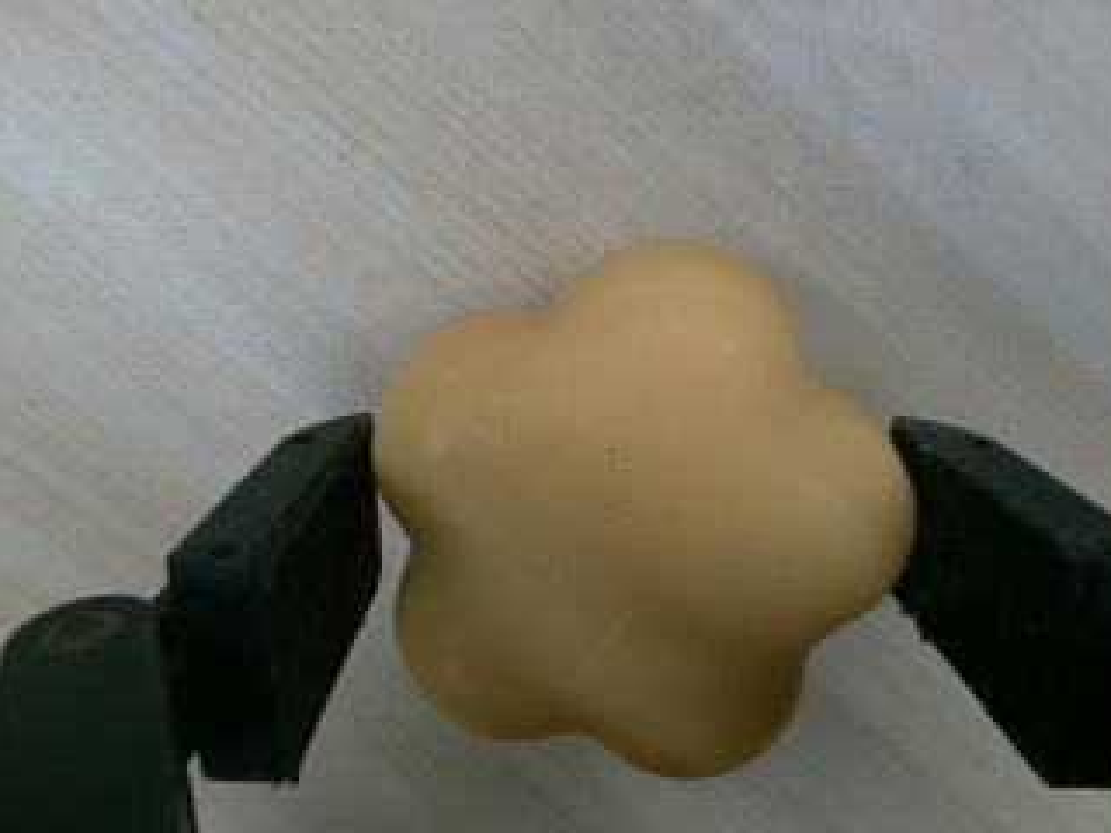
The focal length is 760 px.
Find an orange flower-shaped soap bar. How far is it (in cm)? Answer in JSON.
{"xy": [650, 501], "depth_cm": 7.3}
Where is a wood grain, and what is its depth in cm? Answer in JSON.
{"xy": [175, 199], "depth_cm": 11.2}
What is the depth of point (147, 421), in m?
0.119
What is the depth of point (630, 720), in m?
0.079
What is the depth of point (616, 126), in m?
0.108
